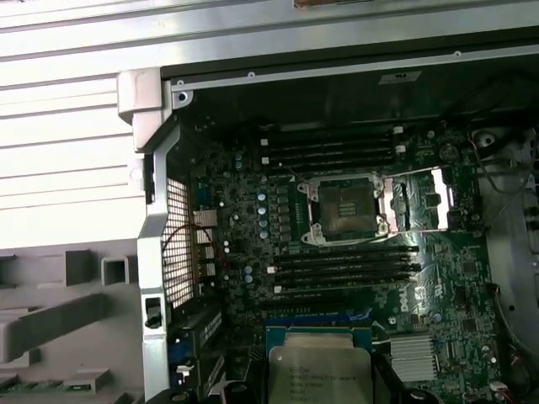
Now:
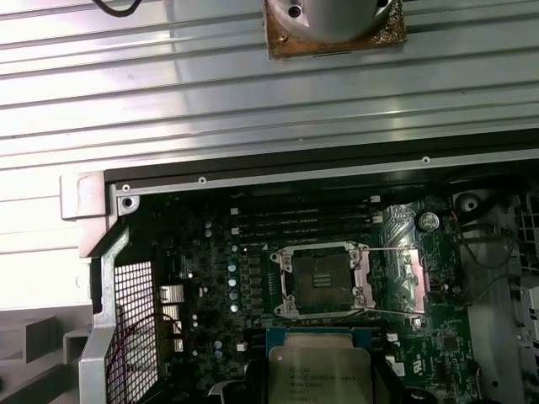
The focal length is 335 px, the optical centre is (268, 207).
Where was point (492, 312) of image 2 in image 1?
[509, 241]
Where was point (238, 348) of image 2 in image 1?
[269, 271]
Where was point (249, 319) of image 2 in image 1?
[277, 246]
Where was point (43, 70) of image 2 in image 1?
[77, 19]
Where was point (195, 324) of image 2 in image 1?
[227, 250]
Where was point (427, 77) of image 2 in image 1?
[445, 23]
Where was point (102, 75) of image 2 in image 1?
[134, 23]
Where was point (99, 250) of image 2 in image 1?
[153, 145]
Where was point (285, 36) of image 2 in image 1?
out of view
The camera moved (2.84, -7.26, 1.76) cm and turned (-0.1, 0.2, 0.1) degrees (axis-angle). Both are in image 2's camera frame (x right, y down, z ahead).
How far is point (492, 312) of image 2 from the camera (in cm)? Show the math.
In image 1: (509, 241)
Lens distortion: small
Corrected for the turn = (509, 241) rotated by (0.1, -0.2, -0.1) degrees = (507, 240)
Disparity in y = 240 - 312 = -72 px
Pixels from centre = 240 - 207 = 33 px
Depth = (focal length × move down - pixels from centre × move ahead) / disparity = (335 × (-7.26) - 33 × 1.76) / (-72) = (-2432.1 - 58.08) / (-72) = -2490.18 / (-72) = 34.6 cm
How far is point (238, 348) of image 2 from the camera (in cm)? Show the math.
In image 1: (269, 271)
Lens distortion: small
Corrected for the turn = (269, 271) rotated by (0.1, -0.2, -0.1) degrees = (268, 270)
Disparity in y = 270 - 348 = -78 px
Pixels from centre = 270 - 207 = 63 px
Depth = (focal length × move down - pixels from centre × move ahead) / disparity = (335 × (-7.26) - 63 × 1.76) / (-78) = (-2432.1 - 110.88) / (-78) = -2542.98 / (-78) = 32.6 cm
